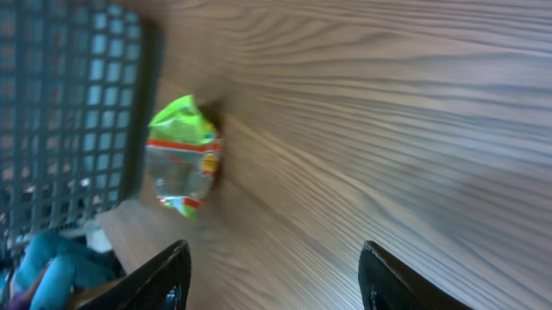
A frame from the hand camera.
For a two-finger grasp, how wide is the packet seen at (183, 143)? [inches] 3.5
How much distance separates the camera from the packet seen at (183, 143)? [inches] 13.6
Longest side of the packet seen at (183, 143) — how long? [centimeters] 13.1
